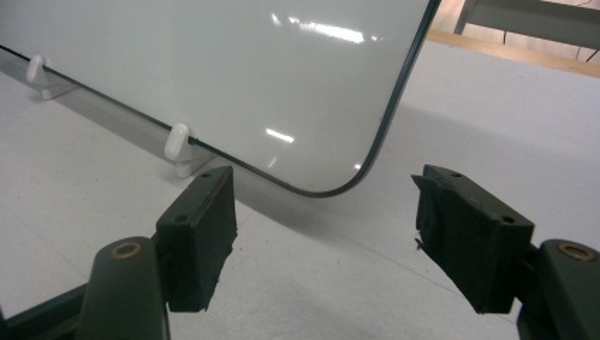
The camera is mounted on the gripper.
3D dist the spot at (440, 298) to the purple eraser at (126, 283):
Purple eraser not found.
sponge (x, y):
No sponge in view.
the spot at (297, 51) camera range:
162 millimeters.
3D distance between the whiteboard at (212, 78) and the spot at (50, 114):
168 millimeters.
